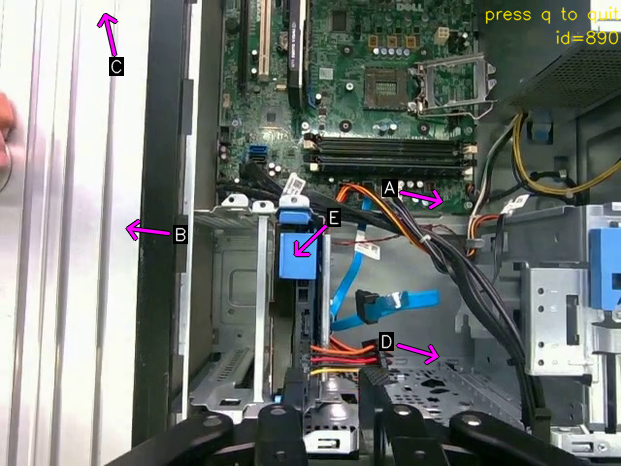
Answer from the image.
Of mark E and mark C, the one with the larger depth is mark C.
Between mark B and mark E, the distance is 9.2 inches.
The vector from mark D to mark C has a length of 18.8 inches.
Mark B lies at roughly 14.9 inches from the camera.
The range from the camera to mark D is 14.7 inches.
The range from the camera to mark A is 14.4 inches.
